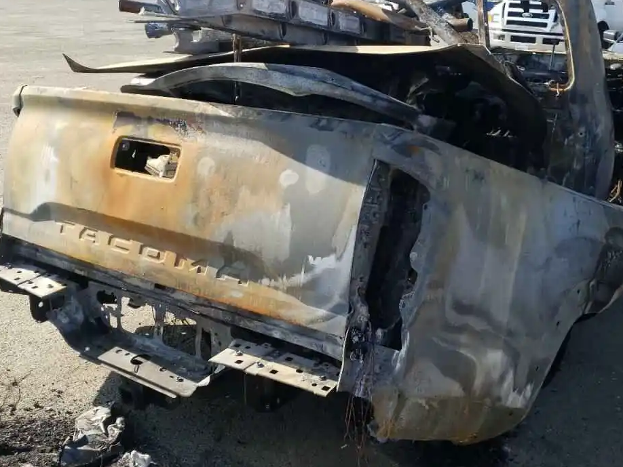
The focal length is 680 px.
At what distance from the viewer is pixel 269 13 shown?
263cm

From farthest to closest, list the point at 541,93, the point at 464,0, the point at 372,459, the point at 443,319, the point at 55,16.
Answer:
the point at 55,16 → the point at 464,0 → the point at 541,93 → the point at 372,459 → the point at 443,319

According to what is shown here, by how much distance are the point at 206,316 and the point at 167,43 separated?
1840 cm

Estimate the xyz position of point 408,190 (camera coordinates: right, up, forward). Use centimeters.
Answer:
(33, 15, 232)

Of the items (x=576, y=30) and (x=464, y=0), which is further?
(x=464, y=0)

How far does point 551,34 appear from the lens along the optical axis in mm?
4763

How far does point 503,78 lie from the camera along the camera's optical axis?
8.83 ft

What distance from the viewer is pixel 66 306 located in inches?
116

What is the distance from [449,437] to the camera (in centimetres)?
243

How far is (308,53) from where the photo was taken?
2891 mm

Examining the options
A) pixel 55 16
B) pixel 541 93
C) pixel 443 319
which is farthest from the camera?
pixel 55 16

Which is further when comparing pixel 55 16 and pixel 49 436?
pixel 55 16

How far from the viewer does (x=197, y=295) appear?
256 cm

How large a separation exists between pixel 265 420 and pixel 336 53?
5.39 feet

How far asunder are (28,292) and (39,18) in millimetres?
24860

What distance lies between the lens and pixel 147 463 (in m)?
2.79

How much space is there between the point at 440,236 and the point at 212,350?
0.99 m

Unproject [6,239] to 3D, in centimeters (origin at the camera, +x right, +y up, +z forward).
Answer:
(-137, -3, 318)

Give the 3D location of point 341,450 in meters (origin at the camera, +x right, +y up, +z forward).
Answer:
(0.13, -0.93, 2.89)

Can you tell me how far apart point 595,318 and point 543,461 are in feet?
4.94

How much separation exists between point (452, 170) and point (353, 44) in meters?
1.29

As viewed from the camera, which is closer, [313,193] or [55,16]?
[313,193]

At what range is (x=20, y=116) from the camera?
10.6 ft
